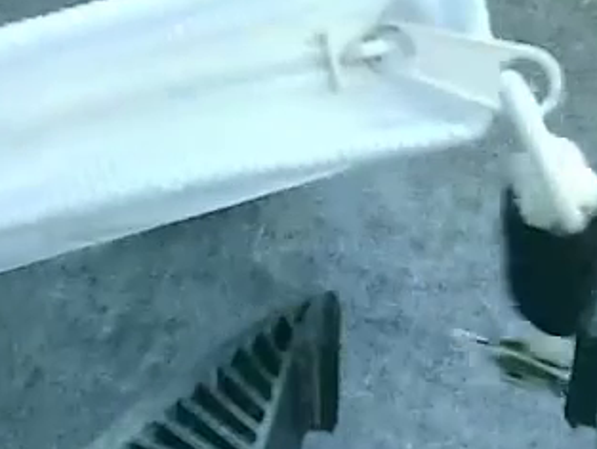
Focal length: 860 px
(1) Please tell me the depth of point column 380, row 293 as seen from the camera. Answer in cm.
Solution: It's roughly 27.9 cm from the lens.
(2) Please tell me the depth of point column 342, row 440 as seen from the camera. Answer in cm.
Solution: It's roughly 25.9 cm from the lens.
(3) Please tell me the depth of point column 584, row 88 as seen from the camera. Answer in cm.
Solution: It's roughly 32.4 cm from the lens.
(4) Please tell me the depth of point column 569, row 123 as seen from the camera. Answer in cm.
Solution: It's roughly 31.5 cm from the lens.
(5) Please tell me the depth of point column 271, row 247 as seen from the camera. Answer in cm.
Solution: It's roughly 29.0 cm from the lens.
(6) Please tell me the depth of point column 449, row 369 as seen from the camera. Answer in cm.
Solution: It's roughly 26.6 cm from the lens.
